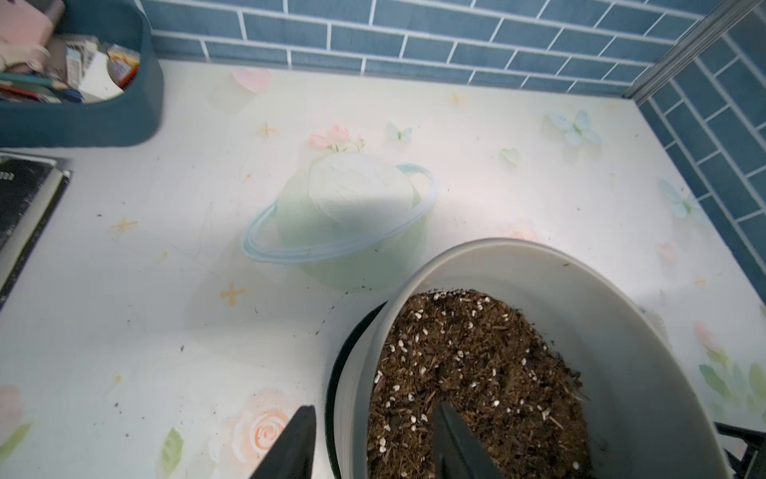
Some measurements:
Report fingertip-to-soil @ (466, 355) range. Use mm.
139 millimeters
